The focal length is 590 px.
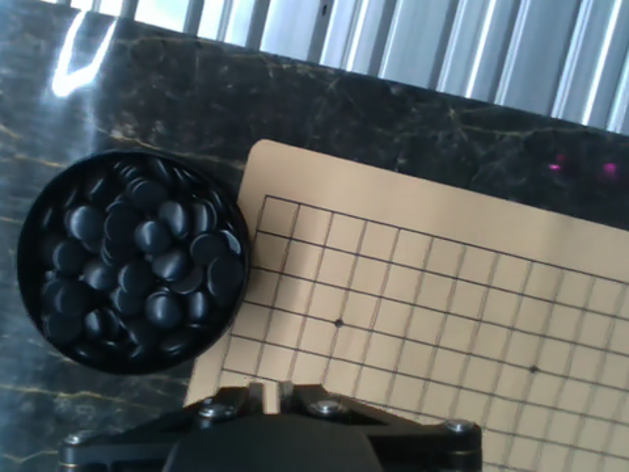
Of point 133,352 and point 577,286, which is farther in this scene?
point 577,286

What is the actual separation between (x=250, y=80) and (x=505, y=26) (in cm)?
16.7

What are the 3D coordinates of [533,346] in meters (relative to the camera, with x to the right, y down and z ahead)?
(0.147, 0.074, 0.410)

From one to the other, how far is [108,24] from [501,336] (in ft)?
1.067

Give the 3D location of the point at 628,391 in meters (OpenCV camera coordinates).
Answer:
(0.214, 0.106, 0.421)

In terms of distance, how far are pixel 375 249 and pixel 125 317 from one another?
0.163m

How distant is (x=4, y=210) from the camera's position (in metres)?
0.367

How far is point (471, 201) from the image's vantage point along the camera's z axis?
395mm

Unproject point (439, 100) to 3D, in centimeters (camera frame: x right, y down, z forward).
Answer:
(8.1, -8.8, 38.7)

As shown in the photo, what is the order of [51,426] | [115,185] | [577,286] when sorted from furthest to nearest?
1. [577,286]
2. [51,426]
3. [115,185]

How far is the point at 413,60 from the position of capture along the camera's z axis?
384 mm

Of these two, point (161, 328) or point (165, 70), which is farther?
point (165, 70)

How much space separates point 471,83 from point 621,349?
20.7 cm

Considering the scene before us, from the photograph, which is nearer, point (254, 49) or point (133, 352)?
point (133, 352)

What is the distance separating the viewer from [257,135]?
1.238 ft

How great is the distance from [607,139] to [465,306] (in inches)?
5.61

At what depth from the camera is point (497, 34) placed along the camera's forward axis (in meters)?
0.388

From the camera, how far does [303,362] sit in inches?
15.54

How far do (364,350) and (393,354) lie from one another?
20mm

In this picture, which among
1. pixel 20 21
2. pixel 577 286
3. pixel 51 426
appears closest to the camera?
pixel 20 21

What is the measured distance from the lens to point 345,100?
38.1 cm

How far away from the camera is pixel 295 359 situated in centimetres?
39.4

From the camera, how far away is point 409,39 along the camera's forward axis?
0.383 metres
